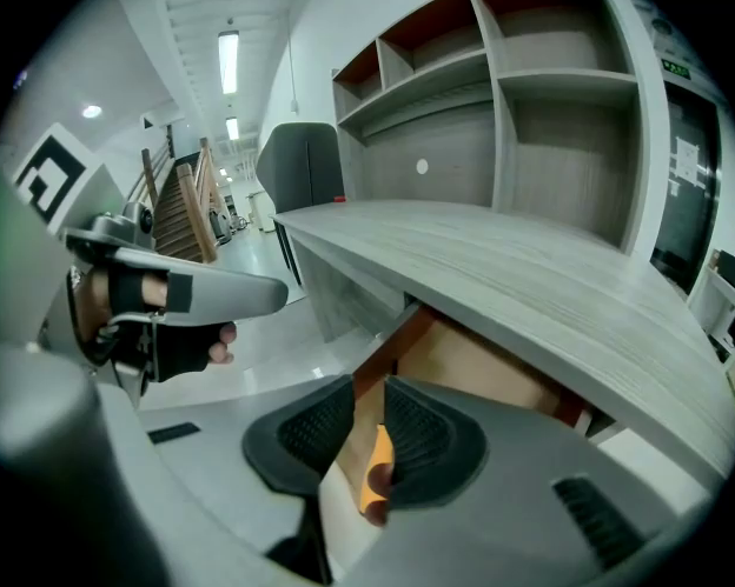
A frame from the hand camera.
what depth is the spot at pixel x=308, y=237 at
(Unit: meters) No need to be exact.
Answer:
0.25
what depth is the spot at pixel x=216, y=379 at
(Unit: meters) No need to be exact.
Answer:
0.76
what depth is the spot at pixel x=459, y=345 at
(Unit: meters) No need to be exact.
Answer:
0.19
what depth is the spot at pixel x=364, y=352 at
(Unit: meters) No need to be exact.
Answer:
0.17
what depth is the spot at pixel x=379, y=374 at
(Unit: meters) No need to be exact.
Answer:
0.20
